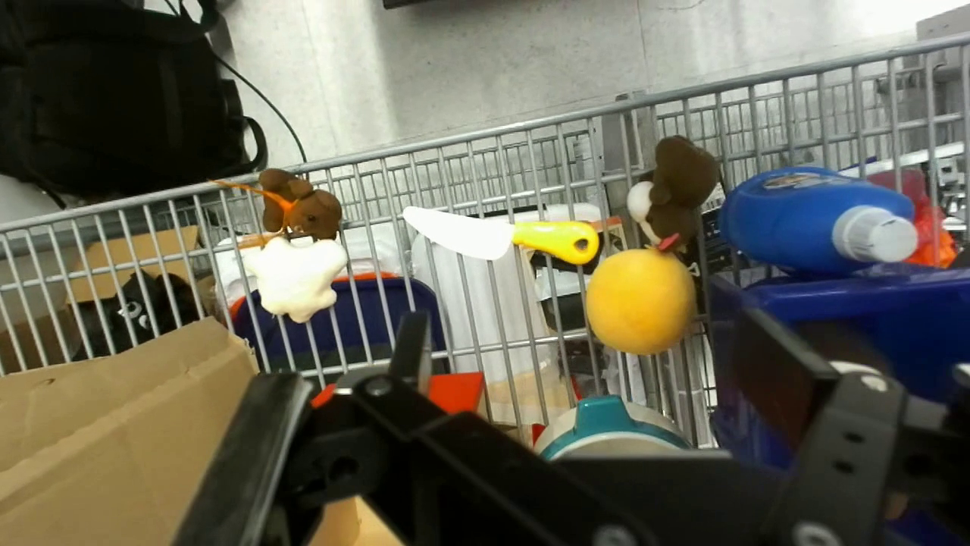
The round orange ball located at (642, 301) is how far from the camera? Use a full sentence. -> The scene depth at the round orange ball located at (642, 301) is 320 millimetres.
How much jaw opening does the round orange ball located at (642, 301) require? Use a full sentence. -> In reality, the round orange ball located at (642, 301) is 63 millimetres wide.
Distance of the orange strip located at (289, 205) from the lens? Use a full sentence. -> The depth of the orange strip located at (289, 205) is 361 millimetres.
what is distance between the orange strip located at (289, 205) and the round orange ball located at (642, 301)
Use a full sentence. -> Going straight from the orange strip located at (289, 205) to the round orange ball located at (642, 301) covers 229 millimetres.
